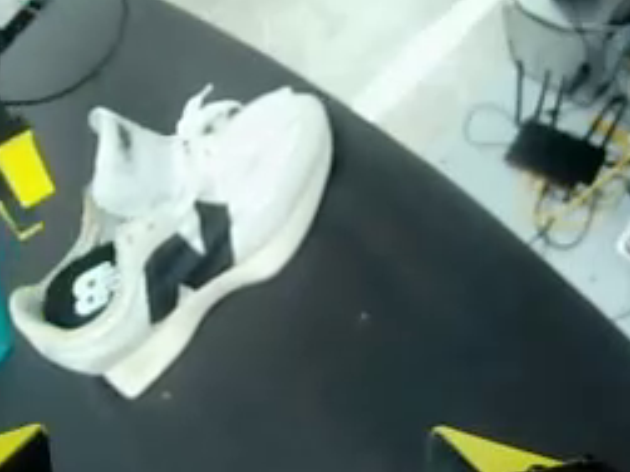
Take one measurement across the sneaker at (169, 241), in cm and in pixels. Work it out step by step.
Actual span ≈ 24.2 cm
Endpoints: (109, 381), (230, 102)
Span in the image = √((230 - 109)² + (381 - 102)²) = 304 px
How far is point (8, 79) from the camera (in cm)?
85.1
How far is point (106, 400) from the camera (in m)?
0.432
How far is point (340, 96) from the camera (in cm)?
147.9
